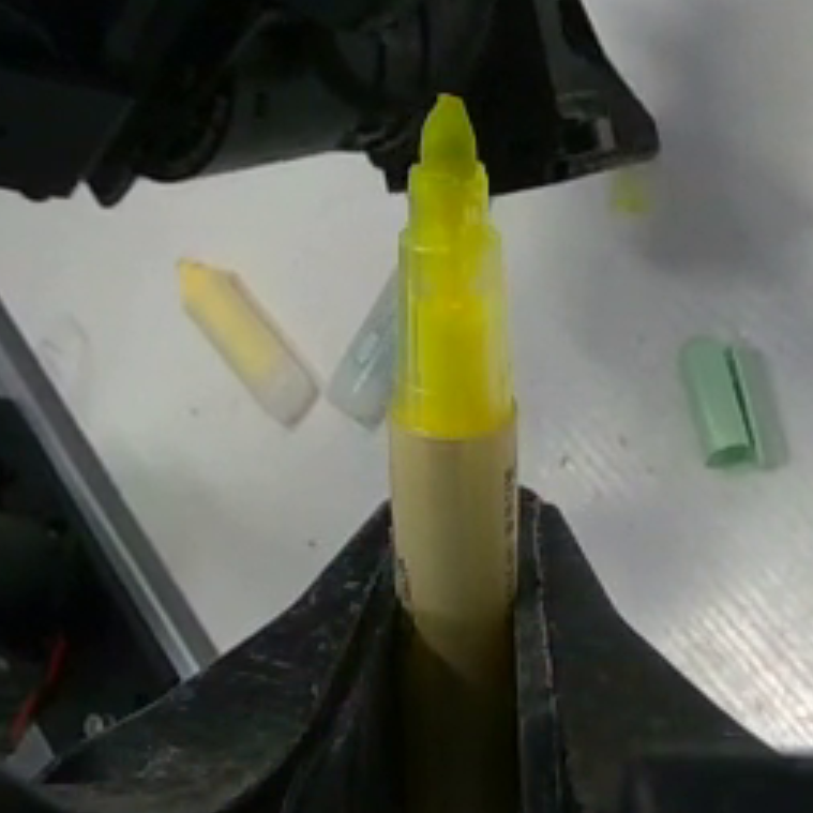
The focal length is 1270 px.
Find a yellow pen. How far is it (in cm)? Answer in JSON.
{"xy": [457, 396], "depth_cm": 10.4}
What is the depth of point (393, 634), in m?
0.11
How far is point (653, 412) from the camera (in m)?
0.43
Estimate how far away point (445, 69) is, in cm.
32.0
